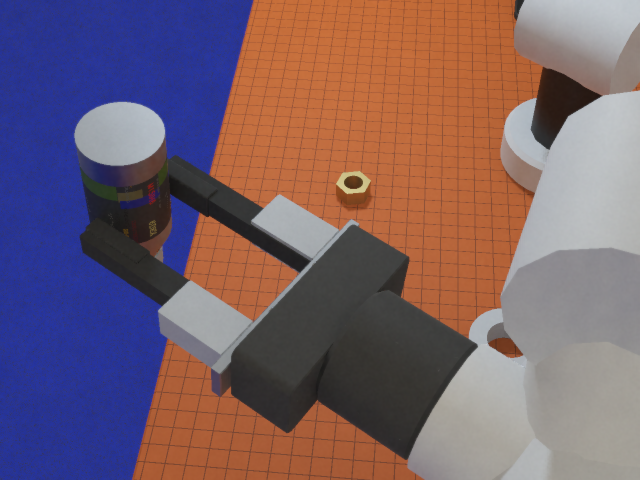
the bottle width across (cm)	4.1
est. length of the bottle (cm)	6.8
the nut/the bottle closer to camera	bottle
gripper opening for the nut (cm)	2.8
